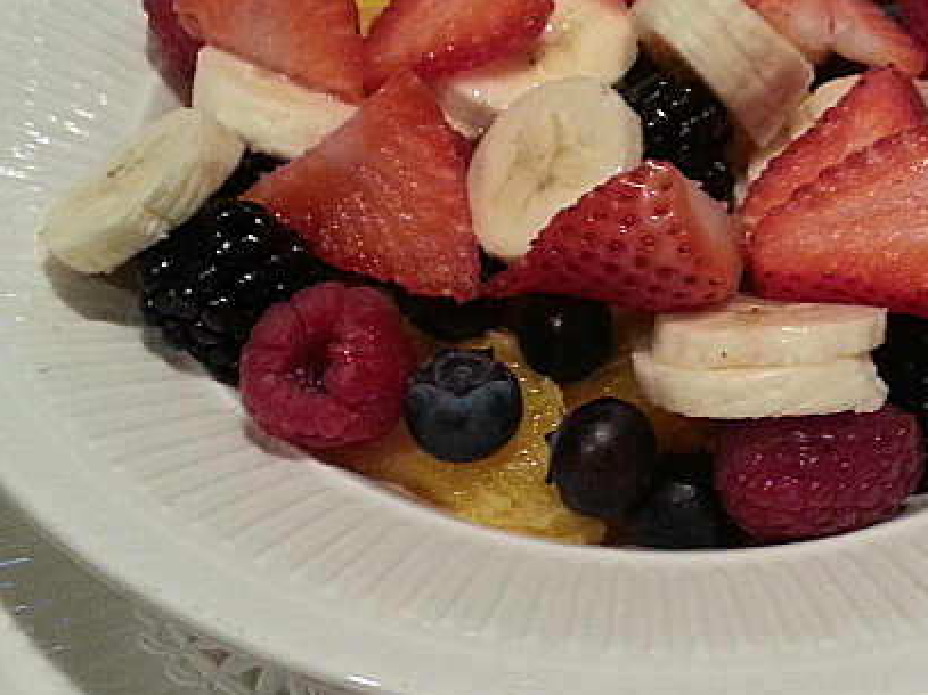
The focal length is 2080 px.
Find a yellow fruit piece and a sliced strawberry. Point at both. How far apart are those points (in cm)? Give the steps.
Yellow fruit piece: pixel (495, 475), depth ≈ 32.1 cm
Sliced strawberry: pixel (881, 235), depth ≈ 32.5 cm
Offset across the image ≈ 7.0 cm
Depth offset = 32.5 - 32.1 = 0.4 cm
Distance = √(offset across the image² + depth offset²) = √(7.0² + 0.4²) = 7.0 cm
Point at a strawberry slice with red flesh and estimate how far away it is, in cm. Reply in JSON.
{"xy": [635, 247], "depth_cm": 31.2}
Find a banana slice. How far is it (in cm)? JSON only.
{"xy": [760, 388], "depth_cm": 30.6}
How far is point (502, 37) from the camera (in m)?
0.350
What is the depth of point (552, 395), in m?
0.328
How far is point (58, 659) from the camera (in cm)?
30.9
